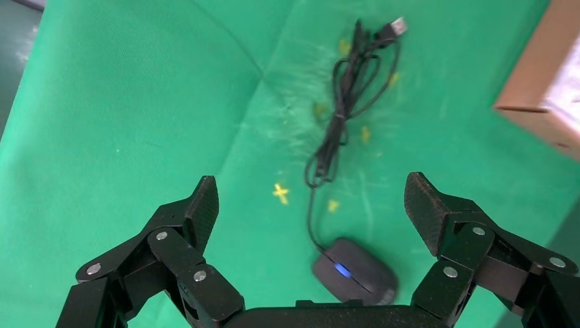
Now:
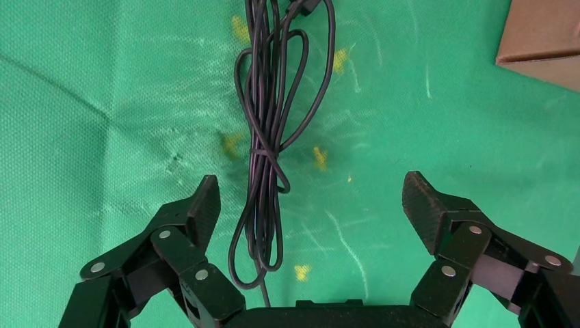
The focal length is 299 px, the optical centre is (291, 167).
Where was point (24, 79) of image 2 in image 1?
[233, 45]
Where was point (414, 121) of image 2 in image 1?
[429, 130]
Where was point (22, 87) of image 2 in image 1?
[231, 48]
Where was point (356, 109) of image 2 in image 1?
[394, 111]
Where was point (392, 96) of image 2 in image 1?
[419, 109]
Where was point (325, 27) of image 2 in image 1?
[390, 57]
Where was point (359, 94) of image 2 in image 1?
[399, 102]
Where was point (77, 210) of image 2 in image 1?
[229, 121]
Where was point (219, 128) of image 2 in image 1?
[315, 98]
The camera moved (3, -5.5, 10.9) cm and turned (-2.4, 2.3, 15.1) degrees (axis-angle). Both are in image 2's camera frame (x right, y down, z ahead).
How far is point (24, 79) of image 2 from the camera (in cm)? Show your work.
In image 1: (233, 45)
Lens distortion: small
With the camera's turn undone = (233, 45) rotated by (2.4, -2.3, -15.1) degrees = (187, 50)
Disparity in x = 187 − 24 = 163 px
Pixels from centre = 187 − 291 = -104 px
Depth = (focal length × move right − pixels from centre × move ahead) / disparity = (299 × 3 − (-104) × 10.9) / 163 = (897 − (-1133.6)) / 163 = 2030.6 / 163 = 12.5 cm
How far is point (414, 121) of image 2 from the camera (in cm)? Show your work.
In image 1: (429, 130)
Lens distortion: small
With the camera's turn undone = (429, 130) rotated by (2.4, -2.3, -15.1) degrees = (400, 85)
Disparity in y = 85 − 121 = -36 px
Pixels from centre = 85 − 167 = -82 px
Depth = (focal length × move down − pixels from centre × move ahead) / disparity = (299 × (-5.5) − (-82) × 10.9) / (-36) = (-1644.5 − (-893.8)) / (-36) = -750.7 / (-36) = 20.9 cm
